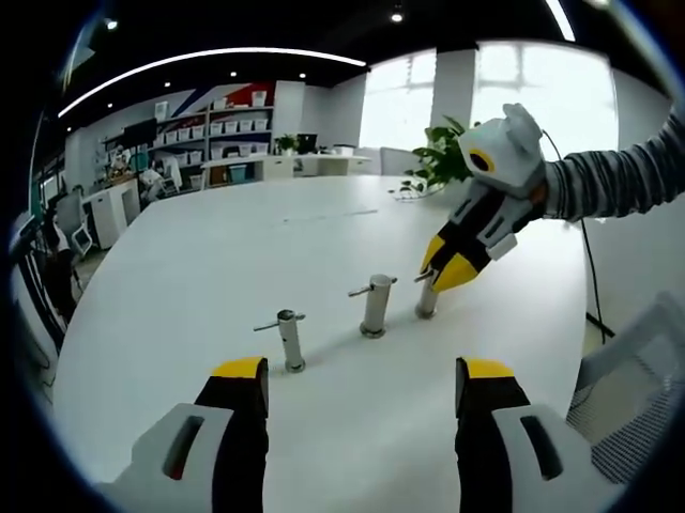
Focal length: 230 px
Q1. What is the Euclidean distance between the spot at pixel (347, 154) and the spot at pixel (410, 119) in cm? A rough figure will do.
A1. about 126 cm

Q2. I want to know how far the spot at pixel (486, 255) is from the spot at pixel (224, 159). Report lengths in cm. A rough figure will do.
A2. about 382 cm

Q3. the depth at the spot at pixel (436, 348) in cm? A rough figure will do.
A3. about 21 cm

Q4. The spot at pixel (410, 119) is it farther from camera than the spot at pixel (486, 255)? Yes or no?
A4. yes

